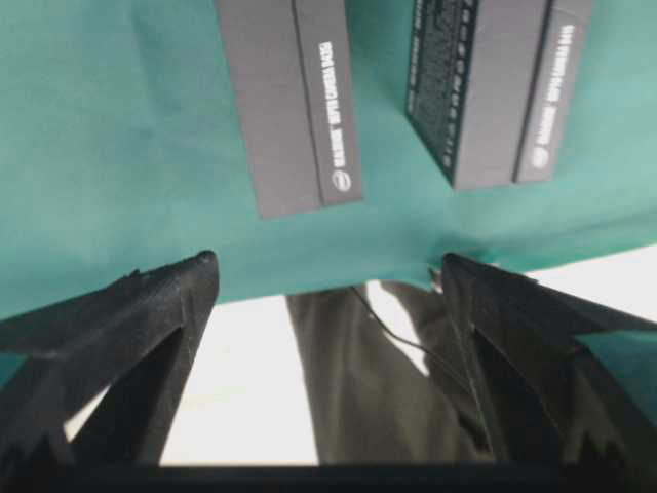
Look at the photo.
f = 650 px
quick check: the surface at (616, 60) or the surface at (577, 362) closer to cam?
Answer:
It looks like the surface at (577, 362) is nearer.
I'd like the distance from the camera to the surface at (482, 219).
Answer:
Depth: 46.6 cm.
How much more distant than the surface at (186, 309) is the surface at (640, 96)?
Answer:
About 28.9 cm further away.
From this vantage point, how far off is the surface at (91, 221)?
Answer:
Close to 40.8 cm.
What is the distance between the camera and the surface at (175, 96)?
Answer:
It's about 37.1 cm away.
how far is the surface at (640, 96) from the surface at (186, 309) in real life
Answer:
The distance is about 39.3 cm.
